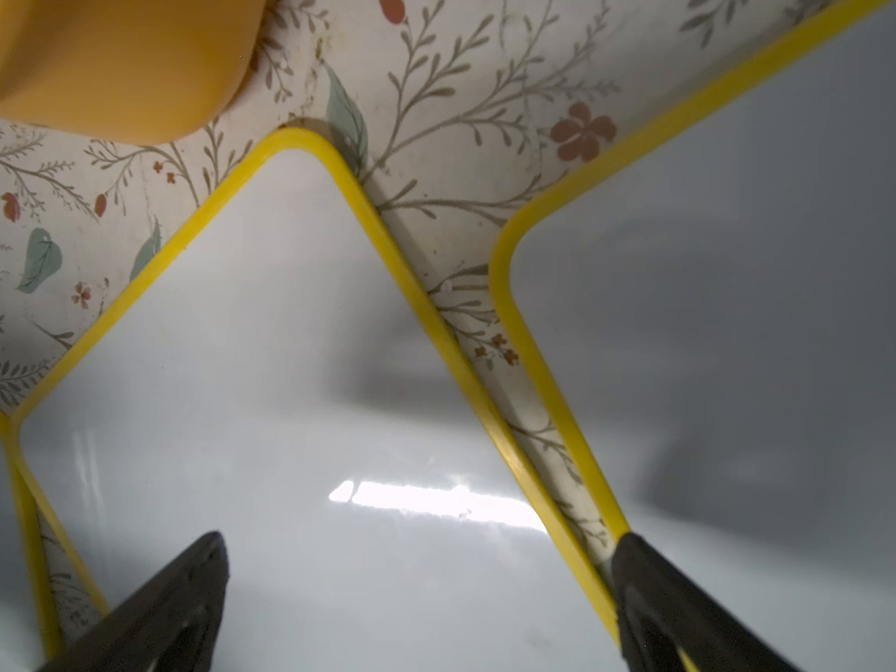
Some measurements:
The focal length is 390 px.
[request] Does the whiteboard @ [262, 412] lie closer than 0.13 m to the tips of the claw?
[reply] yes
